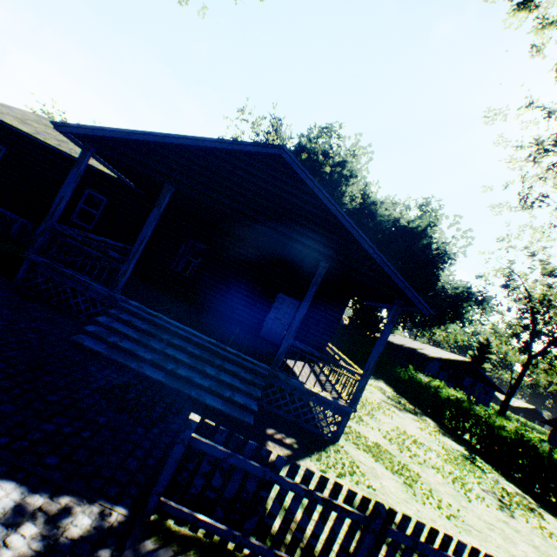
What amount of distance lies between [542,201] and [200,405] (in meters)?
16.8

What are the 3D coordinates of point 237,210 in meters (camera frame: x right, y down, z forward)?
(-1.19, -1.96, 8.01)

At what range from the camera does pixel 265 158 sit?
8.11 metres

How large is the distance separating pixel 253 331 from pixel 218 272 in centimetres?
314

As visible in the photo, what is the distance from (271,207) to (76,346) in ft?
19.4

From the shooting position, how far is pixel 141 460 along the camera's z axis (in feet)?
13.3

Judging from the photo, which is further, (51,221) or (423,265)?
(423,265)

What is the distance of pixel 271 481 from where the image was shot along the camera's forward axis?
10.9 ft

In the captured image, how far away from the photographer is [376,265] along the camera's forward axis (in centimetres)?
816

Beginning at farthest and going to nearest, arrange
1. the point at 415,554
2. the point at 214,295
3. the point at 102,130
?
the point at 214,295
the point at 102,130
the point at 415,554

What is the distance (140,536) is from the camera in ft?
9.73

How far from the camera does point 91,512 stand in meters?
3.04

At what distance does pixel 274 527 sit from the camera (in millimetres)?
4023

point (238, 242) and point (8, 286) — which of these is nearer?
point (8, 286)

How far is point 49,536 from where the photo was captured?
264 cm

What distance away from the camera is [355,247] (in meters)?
8.15

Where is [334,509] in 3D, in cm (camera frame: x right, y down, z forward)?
(68, 278, 335)

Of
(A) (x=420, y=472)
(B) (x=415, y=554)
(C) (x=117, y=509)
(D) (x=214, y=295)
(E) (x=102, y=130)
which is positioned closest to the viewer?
(C) (x=117, y=509)

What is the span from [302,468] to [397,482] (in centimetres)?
332

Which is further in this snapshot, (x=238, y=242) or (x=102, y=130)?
(x=238, y=242)

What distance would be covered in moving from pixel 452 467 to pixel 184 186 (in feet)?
46.4

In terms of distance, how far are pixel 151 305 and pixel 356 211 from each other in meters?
36.5

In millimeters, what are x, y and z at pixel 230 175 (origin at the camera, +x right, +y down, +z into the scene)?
(-1394, -2977, 8039)
